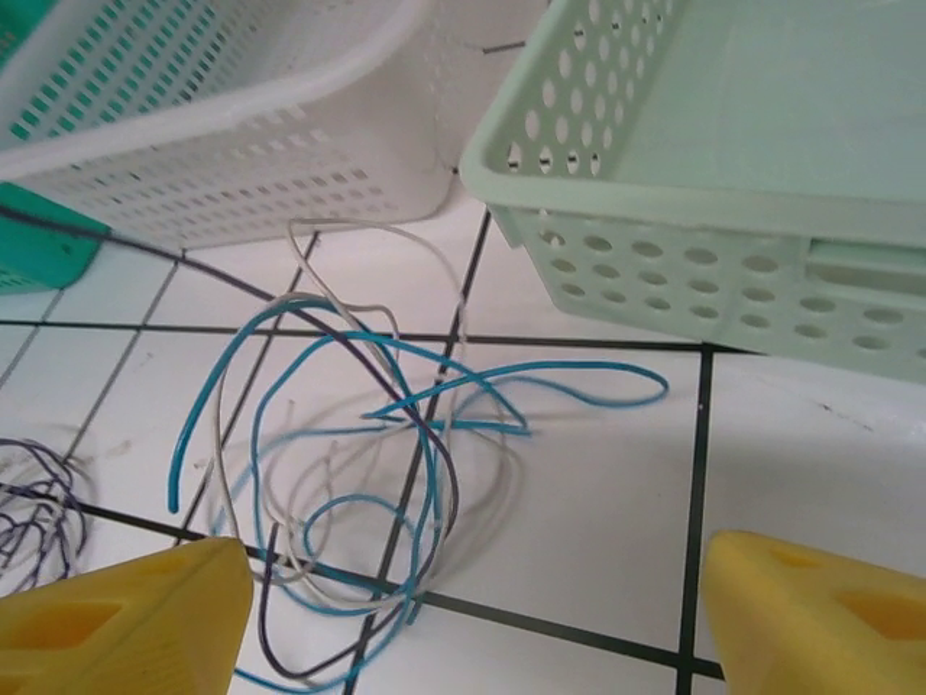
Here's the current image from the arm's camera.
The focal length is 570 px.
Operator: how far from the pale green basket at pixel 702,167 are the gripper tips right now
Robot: 206 mm
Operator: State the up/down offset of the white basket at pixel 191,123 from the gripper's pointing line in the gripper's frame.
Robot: 56 mm up
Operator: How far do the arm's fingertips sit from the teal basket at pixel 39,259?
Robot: 379 mm
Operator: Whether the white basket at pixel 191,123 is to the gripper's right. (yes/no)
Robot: No
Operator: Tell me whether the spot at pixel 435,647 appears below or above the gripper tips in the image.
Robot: Below
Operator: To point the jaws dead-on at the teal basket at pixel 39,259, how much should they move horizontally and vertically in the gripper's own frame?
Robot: 265 mm left and 32 mm down
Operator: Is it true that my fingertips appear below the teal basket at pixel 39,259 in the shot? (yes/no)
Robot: Yes
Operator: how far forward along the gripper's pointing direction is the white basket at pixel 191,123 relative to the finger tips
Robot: 141 mm
